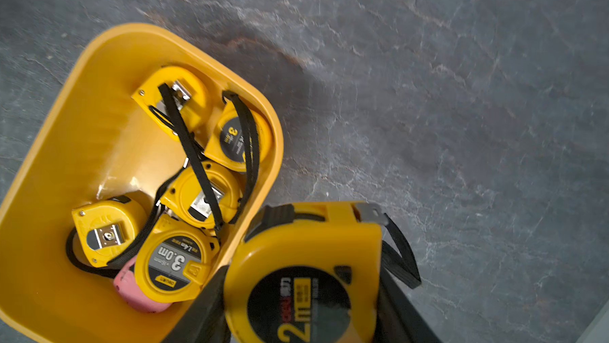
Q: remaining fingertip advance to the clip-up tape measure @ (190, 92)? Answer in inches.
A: Approximately 6 in.
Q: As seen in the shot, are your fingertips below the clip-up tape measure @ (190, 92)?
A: Yes.
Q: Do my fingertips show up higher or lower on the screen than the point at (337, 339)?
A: In the picture, the fingertips appear higher than the point at (337, 339).
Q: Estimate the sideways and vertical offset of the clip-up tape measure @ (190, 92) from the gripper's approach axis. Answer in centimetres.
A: Go 10 cm to the left and 4 cm up.
